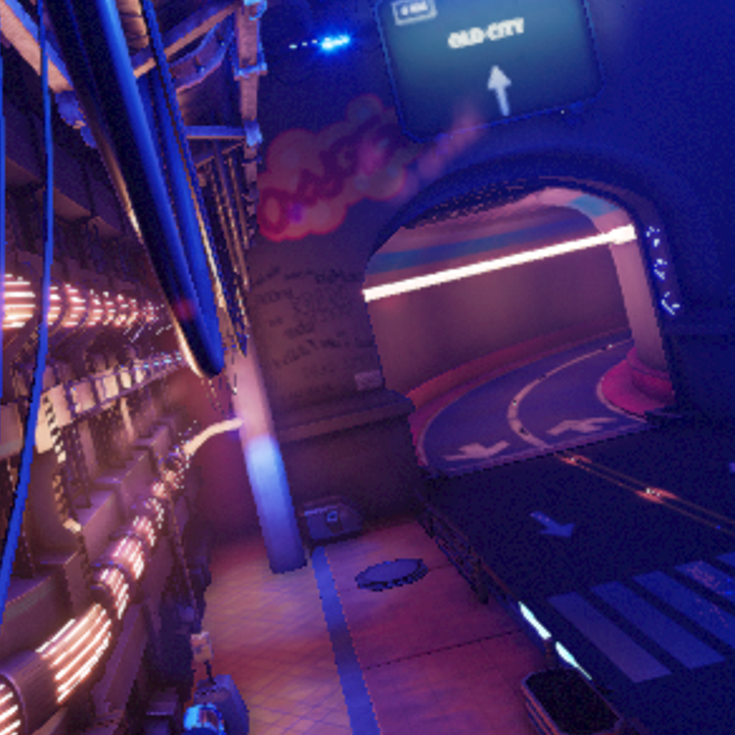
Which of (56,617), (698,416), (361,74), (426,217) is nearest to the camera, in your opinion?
(56,617)

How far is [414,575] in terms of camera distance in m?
23.3

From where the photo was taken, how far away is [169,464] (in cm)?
2118

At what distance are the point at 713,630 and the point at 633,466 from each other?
13.2m

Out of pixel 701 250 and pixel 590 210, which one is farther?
pixel 590 210

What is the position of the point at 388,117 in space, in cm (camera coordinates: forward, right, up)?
(2960, 67, 937)

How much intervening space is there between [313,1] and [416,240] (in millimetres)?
23113

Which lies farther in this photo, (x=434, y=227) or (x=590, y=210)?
(x=434, y=227)

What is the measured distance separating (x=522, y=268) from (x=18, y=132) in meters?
58.8

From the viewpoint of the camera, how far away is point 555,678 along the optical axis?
49.0 ft

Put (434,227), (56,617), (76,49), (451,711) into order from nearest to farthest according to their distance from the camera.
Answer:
(76,49), (56,617), (451,711), (434,227)

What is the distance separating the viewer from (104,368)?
18.9 meters

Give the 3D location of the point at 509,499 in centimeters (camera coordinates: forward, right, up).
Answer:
(2967, 479, -454)

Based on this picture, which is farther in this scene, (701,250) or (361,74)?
(701,250)

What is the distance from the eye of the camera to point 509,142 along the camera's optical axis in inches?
1193

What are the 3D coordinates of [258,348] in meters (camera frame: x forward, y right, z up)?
(29.42, -4.16, 0.76)

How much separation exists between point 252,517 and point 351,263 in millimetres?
10684

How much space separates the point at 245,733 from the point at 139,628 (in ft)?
9.97

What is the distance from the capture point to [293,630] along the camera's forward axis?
2133cm

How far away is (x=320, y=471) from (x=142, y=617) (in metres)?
14.0

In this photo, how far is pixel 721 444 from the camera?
3110cm

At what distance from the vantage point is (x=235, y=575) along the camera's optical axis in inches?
1057

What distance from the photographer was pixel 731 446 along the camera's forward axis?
3051 centimetres
